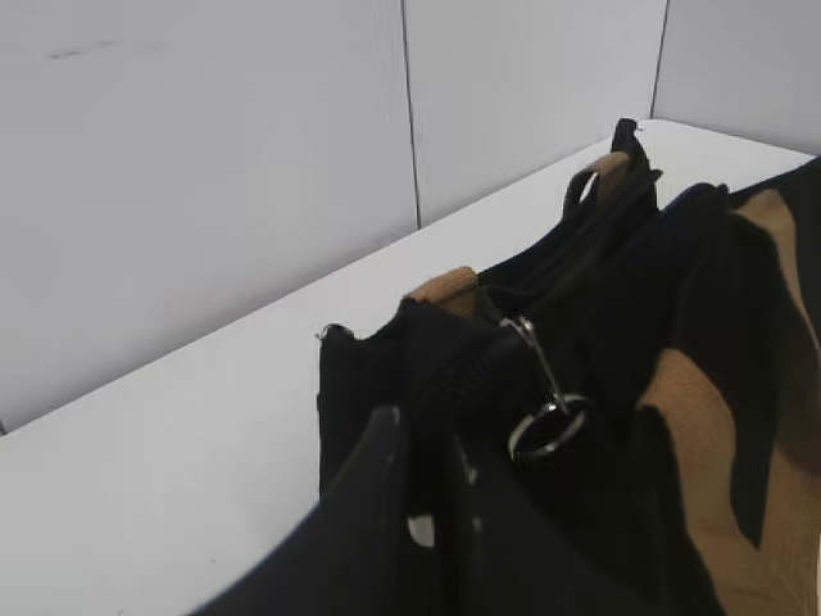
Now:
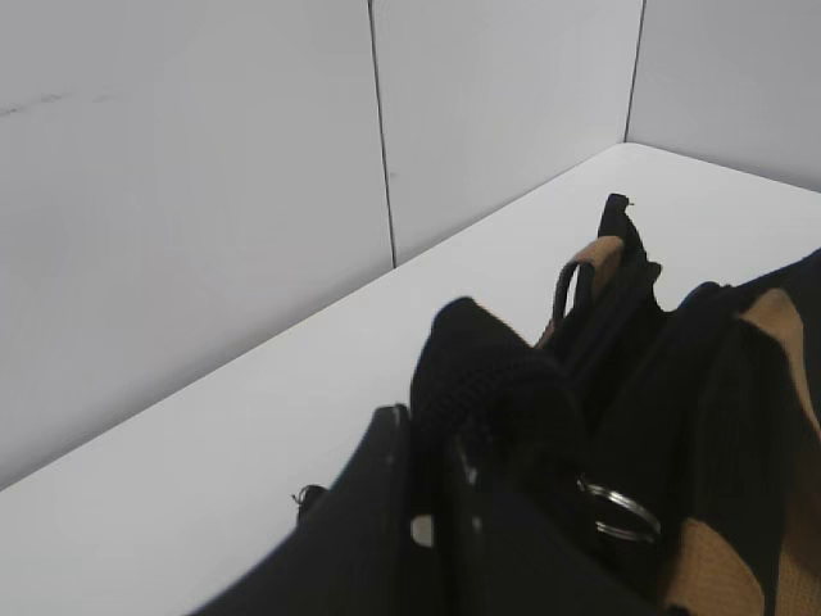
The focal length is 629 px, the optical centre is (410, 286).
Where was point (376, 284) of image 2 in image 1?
[402, 243]
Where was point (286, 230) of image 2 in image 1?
[317, 184]
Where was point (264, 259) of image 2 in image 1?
[296, 211]
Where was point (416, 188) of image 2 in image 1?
[442, 151]
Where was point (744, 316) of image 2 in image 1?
[737, 211]
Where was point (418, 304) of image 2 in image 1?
[442, 260]
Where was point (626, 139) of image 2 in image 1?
[652, 116]
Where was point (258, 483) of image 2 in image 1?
[286, 407]
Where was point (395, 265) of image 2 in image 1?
[420, 226]
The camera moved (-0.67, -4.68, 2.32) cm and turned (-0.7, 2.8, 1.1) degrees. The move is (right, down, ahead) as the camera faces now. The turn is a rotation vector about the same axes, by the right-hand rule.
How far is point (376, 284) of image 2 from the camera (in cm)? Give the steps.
Same point in image 1: (402, 243)
Lens distortion: small
Without the rotation = (402, 243) rotated by (0.7, -2.8, -1.1) degrees = (370, 236)
Disparity in y = 236 − 284 = -48 px
Pixels from centre = 236 − 286 = -50 px
Depth = (focal length × move down − pixels from centre × move ahead) ÷ disparity = (629 × (-4.68) − (-50) × 2.32) ÷ (-48) = (-2943.72 − (-116)) ÷ (-48) = -2827.72 ÷ (-48) = 58.9 cm
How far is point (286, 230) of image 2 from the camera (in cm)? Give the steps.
Same point in image 1: (317, 184)
Lens distortion: small
Without the rotation = (317, 184) rotated by (0.7, -2.8, -1.1) degrees = (283, 177)
Disparity in y = 177 − 230 = -53 px
Pixels from centre = 177 − 286 = -109 px
Depth = (focal length × move down − pixels from centre × move ahead) ÷ disparity = (629 × (-4.68) − (-109) × 2.32) ÷ (-53) = (-2943.72 − (-252.88)) ÷ (-53) = -2690.84 ÷ (-53) = 50.8 cm
